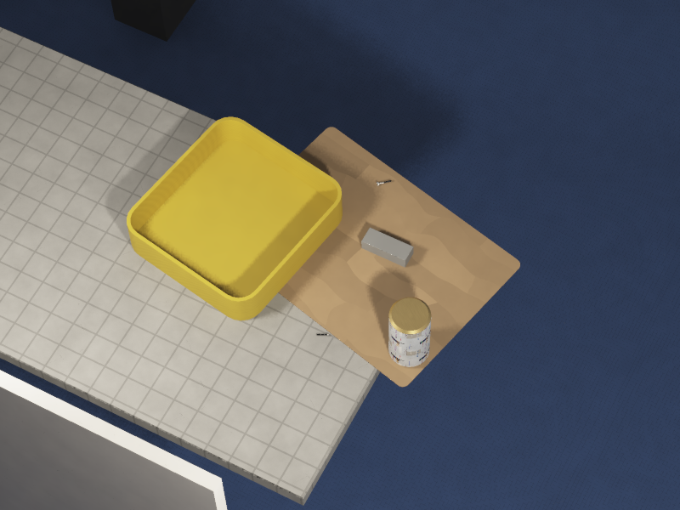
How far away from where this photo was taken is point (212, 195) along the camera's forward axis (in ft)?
10.306

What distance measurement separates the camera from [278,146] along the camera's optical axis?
3113 millimetres

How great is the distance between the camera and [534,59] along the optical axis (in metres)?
4.432

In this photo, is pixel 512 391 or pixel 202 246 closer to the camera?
pixel 202 246

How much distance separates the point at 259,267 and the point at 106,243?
263 millimetres

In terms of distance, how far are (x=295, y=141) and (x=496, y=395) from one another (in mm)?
795

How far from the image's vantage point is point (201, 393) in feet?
9.710

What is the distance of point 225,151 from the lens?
10.449 feet

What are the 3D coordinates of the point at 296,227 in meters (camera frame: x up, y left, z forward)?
(0.046, 0.073, 3.106)

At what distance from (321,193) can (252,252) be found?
162mm

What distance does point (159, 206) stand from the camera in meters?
3.126

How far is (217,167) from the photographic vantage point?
3170mm

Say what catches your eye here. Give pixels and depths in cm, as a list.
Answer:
- bin (235, 218): 311.8 cm

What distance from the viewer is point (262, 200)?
3134 millimetres

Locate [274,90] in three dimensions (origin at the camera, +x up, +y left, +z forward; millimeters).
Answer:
(391, 154, 4401)

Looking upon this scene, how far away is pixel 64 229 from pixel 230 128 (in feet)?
1.084

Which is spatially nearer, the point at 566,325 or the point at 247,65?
the point at 566,325

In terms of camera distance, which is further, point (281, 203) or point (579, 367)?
point (579, 367)
